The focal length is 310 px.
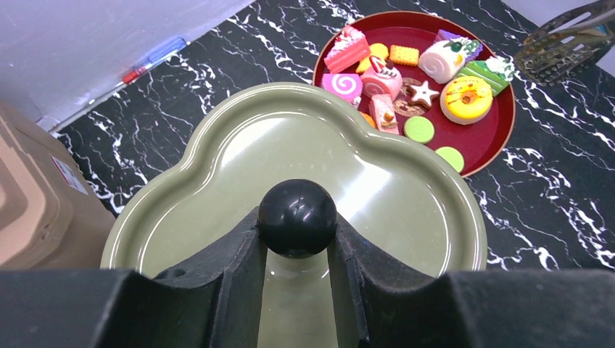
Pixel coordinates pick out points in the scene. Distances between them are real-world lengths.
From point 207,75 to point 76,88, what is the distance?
0.644 feet

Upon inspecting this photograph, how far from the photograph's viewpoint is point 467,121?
0.457 meters

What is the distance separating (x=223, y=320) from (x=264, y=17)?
573mm

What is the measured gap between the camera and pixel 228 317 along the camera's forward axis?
0.232 feet

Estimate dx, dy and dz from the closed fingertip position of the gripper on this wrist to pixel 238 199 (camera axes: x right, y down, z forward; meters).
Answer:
(-0.034, -0.004, 0.035)

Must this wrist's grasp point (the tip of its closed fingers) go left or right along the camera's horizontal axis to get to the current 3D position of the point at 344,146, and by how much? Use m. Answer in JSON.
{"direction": "right", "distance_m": 0.029}

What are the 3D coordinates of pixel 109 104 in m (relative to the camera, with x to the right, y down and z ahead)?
(-0.300, -0.114, 0.484)

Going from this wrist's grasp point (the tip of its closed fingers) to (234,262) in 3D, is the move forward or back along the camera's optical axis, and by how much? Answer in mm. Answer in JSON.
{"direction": "back", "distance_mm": 65}

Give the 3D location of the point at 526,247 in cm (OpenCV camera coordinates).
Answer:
(30.3, 9.5, 41.7)

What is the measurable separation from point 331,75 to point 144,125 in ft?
0.955

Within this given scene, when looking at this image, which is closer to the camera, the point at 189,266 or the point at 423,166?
the point at 189,266

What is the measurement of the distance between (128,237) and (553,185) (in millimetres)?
536

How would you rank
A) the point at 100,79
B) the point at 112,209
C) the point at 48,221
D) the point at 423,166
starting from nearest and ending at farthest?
the point at 423,166 < the point at 48,221 < the point at 112,209 < the point at 100,79

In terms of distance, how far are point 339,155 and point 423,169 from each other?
50mm

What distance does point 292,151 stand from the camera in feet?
0.638

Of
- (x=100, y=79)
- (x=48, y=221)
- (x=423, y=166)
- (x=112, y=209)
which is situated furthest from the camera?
(x=100, y=79)

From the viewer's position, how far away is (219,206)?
0.598 ft

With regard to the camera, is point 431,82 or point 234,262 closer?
point 234,262

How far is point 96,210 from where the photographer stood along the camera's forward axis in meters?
0.372

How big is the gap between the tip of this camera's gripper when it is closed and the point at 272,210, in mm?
41

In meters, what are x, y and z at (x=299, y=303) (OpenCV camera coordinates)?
(-0.001, 0.066, 0.163)

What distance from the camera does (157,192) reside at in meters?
0.172

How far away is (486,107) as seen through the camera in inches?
17.54

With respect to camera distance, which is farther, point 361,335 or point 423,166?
point 423,166

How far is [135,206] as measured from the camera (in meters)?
0.168

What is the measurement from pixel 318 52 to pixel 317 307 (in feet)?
1.482

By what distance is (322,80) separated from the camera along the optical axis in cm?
45.7
